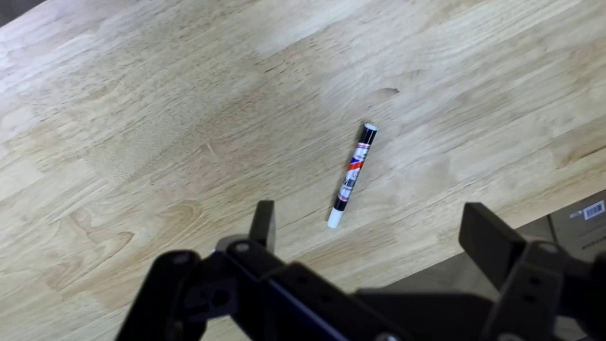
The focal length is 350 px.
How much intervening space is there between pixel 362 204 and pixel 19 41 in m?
0.413

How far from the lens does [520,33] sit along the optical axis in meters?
0.385

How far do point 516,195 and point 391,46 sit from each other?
284 mm

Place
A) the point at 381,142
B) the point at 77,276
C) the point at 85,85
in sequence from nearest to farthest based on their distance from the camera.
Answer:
the point at 85,85 < the point at 381,142 < the point at 77,276

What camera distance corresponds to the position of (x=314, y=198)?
44.9 centimetres

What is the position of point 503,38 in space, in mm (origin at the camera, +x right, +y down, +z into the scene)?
(220, -148, 385)

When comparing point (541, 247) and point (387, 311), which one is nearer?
point (387, 311)

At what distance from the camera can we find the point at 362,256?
19.74 inches

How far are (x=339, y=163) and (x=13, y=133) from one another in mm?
362

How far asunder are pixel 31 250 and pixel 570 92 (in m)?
0.698

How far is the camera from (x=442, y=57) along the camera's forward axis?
0.387 metres

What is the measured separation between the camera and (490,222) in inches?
5.32

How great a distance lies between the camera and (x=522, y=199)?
488 millimetres

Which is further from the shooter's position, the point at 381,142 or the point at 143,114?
the point at 381,142

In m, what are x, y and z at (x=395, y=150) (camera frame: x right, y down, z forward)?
(0.112, -0.027, 0.432)

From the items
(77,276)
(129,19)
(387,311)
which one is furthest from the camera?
(77,276)

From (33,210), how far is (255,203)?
26.2 centimetres

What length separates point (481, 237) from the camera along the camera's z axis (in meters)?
0.142

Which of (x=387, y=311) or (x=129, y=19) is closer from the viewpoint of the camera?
(x=387, y=311)

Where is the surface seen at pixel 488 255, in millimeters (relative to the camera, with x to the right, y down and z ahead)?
(72, 32, 136)

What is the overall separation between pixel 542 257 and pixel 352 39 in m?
0.310

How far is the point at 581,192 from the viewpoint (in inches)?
19.46

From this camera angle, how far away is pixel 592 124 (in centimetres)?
44.7
